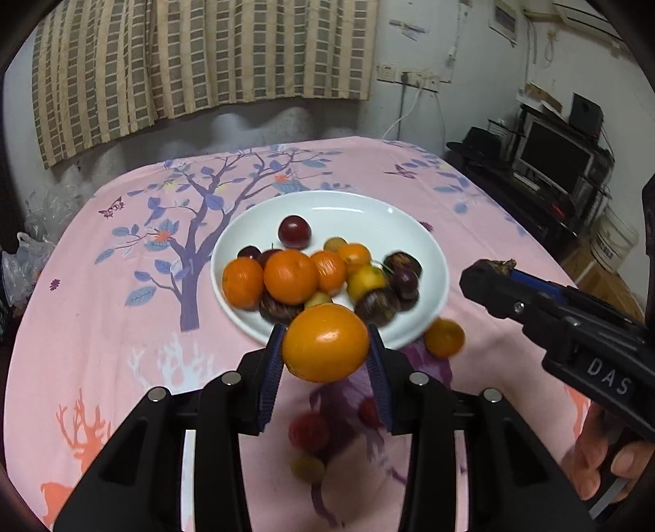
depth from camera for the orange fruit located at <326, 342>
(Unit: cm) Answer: 9.8 centimeters.
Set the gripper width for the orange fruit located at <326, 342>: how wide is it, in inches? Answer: 1.4 inches.
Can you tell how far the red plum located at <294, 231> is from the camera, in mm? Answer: 281 millimeters.
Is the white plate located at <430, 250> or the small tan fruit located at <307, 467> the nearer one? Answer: The small tan fruit.
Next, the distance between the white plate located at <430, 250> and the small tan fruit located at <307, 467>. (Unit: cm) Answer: 25.9 centimeters.
